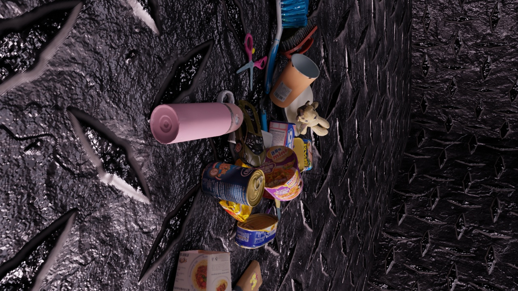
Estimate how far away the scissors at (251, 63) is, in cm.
84.5
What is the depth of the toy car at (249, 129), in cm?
78.6
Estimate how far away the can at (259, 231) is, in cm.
92.1
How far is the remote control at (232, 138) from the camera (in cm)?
85.1
